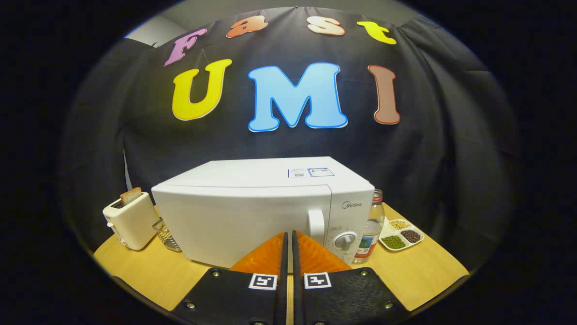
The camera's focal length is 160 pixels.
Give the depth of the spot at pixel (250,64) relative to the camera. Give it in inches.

20.1 in

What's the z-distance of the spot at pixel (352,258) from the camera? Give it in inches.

9.8 in

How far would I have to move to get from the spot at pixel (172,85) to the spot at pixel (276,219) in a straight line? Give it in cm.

83.7 cm

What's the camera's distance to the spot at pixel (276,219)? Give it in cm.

21.3 cm

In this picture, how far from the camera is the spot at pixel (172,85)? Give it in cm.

53.2 cm

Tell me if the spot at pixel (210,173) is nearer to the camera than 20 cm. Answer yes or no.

No

